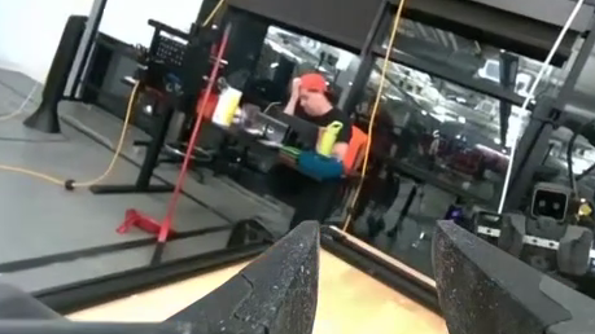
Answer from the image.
Prompt: Estimate the camera's range to the surface at (315, 119). Roughly is fine. Say it as you would aloud.
Response: nine feet

Prompt: How far does the surface at (119, 60) lie from the point of view of this shot? Roughly is fine. Say it as you would aloud.
Response: fourteen feet

Prompt: quick check: the surface at (313, 66) or the surface at (541, 48) closer to cam?
Response: the surface at (541, 48)

Prompt: Which of the surface at (240, 66) and the surface at (488, 65) is the camera farther from?
Response: the surface at (240, 66)

